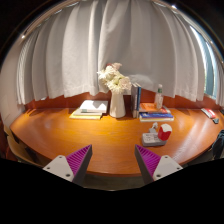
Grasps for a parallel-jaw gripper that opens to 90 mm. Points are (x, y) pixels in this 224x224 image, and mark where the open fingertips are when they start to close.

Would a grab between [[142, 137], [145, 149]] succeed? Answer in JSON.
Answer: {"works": false, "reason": "finger_hits_object"}

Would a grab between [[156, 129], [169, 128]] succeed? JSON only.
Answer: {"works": true}

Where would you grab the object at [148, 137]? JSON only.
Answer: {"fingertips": [[159, 127], [170, 137]]}

